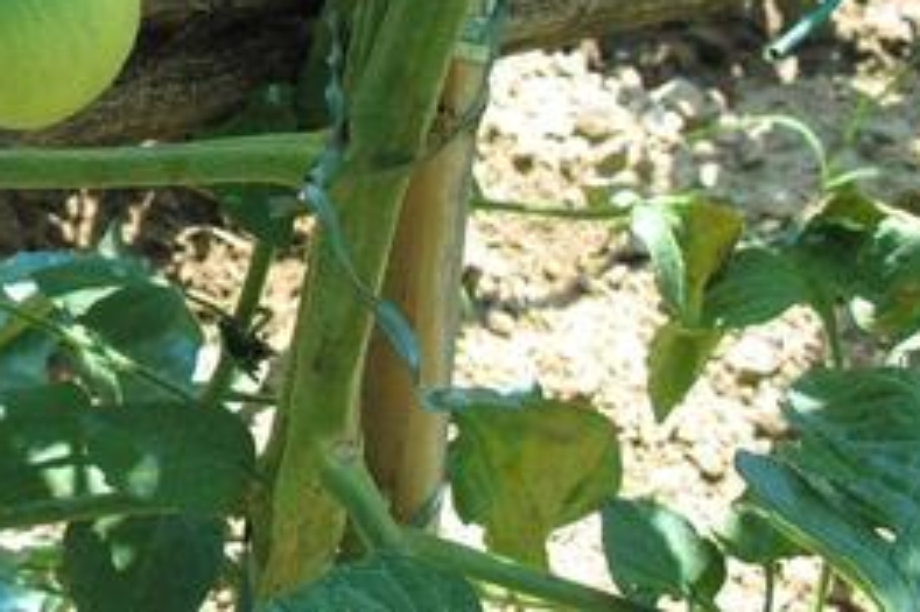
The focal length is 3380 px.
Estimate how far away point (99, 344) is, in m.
1.048
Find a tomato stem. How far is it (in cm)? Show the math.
Position in the image: (442, 550)
Opposite edges: (323, 484), (638, 610)
Span in pixels = √((638 − 323)² + (610 − 484)²) = 339 px
Actual span ≈ 9.2 cm
Distance = focal length × actual span ÷ span in pixels = 3380 × 9.2 ÷ 339 = 91.7 cm
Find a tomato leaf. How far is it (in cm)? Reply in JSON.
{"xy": [103, 456], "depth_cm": 96.2}
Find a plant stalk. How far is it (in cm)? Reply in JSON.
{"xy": [376, 204], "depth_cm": 92.1}
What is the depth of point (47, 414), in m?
0.996
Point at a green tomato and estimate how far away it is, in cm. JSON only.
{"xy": [22, 19], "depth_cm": 76.4}
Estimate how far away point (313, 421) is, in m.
0.958
